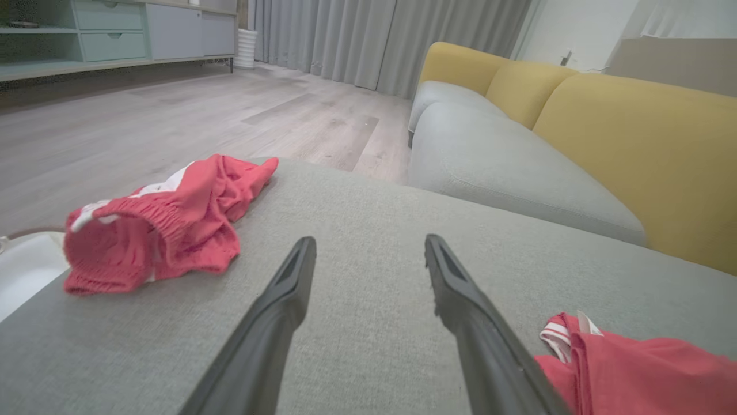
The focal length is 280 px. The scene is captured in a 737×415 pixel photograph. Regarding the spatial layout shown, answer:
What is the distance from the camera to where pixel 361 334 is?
21.7cm

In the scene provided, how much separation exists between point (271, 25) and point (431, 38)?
1.953 metres

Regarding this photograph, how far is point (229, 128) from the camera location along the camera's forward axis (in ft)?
4.944

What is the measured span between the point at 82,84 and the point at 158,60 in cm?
45.6

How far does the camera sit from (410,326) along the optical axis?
23.0cm

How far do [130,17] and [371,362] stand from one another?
7.498 ft

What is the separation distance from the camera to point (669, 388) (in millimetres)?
178

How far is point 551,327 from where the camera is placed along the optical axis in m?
0.245

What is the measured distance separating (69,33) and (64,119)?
0.477 metres

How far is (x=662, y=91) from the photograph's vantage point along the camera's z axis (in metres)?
0.829

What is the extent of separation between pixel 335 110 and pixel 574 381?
7.823 feet

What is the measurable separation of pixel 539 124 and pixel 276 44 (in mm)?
3342

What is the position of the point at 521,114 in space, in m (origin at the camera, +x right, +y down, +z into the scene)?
(0.925, -0.633, 1.674)

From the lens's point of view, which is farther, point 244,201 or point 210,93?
point 210,93

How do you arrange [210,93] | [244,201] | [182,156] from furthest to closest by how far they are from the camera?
[210,93]
[182,156]
[244,201]

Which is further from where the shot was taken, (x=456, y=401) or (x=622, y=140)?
(x=622, y=140)

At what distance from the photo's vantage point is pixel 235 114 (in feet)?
5.573

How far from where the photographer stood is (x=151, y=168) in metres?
1.031

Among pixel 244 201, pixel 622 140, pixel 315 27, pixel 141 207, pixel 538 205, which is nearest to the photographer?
pixel 141 207

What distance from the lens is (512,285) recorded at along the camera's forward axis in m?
0.294

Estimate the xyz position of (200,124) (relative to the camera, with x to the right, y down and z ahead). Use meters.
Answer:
(-0.879, -0.503, 1.459)

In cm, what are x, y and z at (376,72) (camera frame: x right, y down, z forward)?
(11.3, -185.7, 351.9)

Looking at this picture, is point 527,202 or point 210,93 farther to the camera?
point 210,93
